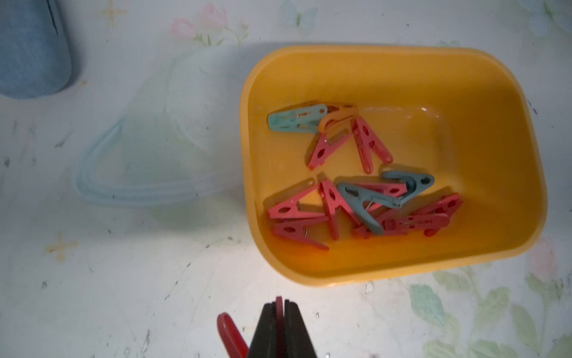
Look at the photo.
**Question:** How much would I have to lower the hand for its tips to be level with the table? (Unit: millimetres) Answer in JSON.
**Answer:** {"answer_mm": 99}

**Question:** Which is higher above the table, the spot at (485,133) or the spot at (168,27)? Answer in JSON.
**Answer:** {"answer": "spot at (485,133)"}

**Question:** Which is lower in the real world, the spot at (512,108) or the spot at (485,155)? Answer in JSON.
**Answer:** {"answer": "spot at (485,155)"}

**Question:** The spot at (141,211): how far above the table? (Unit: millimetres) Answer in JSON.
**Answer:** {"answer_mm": 0}

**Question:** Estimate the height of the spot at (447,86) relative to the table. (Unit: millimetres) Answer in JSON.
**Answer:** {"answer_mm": 36}

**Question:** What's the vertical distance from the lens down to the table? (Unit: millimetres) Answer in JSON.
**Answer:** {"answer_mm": 199}

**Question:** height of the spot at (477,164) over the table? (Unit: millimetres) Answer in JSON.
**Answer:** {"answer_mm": 27}

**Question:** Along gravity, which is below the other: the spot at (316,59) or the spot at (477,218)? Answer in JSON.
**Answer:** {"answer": "spot at (477,218)"}

